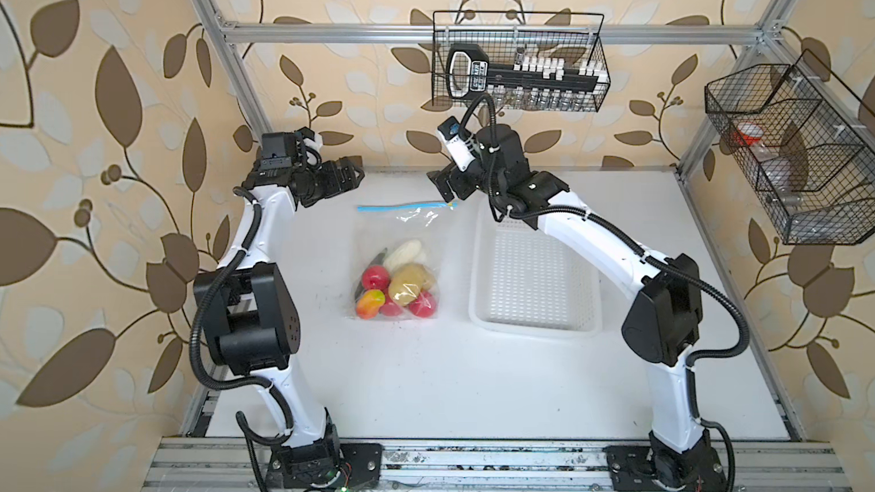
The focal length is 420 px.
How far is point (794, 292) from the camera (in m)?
0.873
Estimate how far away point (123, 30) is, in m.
0.692
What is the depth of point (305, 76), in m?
1.034
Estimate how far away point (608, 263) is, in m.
0.553
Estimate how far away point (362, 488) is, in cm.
72.7
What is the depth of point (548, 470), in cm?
75.9
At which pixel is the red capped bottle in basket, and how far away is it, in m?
(746, 133), 0.823 m
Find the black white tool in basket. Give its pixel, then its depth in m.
(470, 73), 0.849 m
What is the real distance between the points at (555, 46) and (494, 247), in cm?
49.0
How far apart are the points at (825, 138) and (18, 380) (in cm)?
127.1
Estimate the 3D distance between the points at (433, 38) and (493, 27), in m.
0.134
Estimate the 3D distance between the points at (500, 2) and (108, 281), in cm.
87.7
